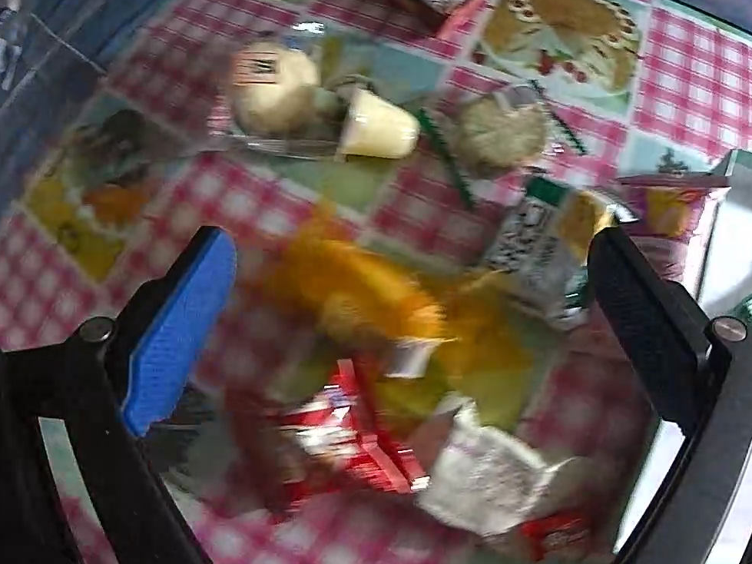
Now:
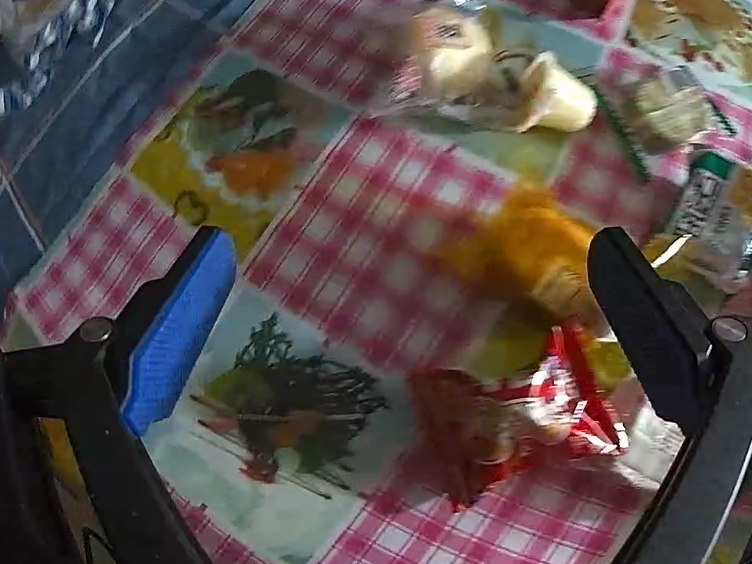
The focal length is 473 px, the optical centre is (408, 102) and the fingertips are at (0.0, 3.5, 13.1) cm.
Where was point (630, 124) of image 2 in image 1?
[455, 149]
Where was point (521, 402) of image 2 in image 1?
[292, 429]
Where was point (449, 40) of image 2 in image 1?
[261, 75]
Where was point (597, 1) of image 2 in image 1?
[437, 18]
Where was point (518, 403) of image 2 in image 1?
[289, 429]
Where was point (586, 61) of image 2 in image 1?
[423, 82]
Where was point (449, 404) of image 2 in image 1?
[255, 424]
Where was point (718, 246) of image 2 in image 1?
[538, 281]
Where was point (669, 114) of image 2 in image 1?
[499, 136]
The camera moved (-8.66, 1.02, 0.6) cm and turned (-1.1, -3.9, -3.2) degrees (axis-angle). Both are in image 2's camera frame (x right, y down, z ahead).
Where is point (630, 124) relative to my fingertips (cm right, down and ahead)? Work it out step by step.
Same point in image 1: (455, 149)
Lens distortion: too large to triangulate
Depth by eye ≈ 25.3 cm
Right of the camera ≈ 12.9 cm
Down from the camera ≈ 1.3 cm
From the fingertips = (right, down, depth) - fingertips = (12.9, 1.3, 25.3) - (0.0, 3.5, 13.1) = (12.9, -2.2, 12.2) cm
Would the fingertips close on that exact spot? no
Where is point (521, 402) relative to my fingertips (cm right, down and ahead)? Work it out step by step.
Same point in image 1: (292, 429)
Lens distortion: too large to triangulate
Depth by eye ≈ 15.2 cm
Right of the camera ≈ 4.4 cm
Down from the camera ≈ 11.6 cm
From the fingertips = (right, down, depth) - fingertips = (4.4, 11.6, 15.2) - (0.0, 3.5, 13.1) = (4.4, 8.1, 2.1) cm
Would the fingertips close on that exact spot? no
